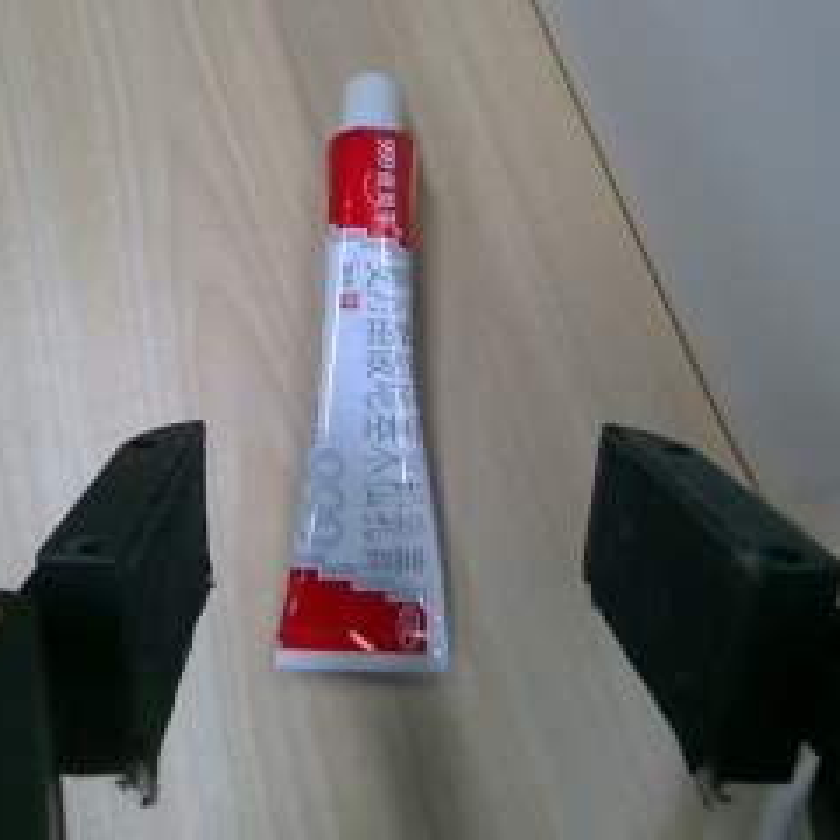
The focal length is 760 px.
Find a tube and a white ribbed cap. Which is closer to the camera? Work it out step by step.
Tube: pixel (365, 600), depth ≈ 15.3 cm
White ribbed cap: pixel (369, 103), depth ≈ 17.9 cm
Depths: 15.3 < 17.9
Answer: tube
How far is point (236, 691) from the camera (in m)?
0.16
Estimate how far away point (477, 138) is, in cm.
19.4
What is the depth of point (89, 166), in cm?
19.9
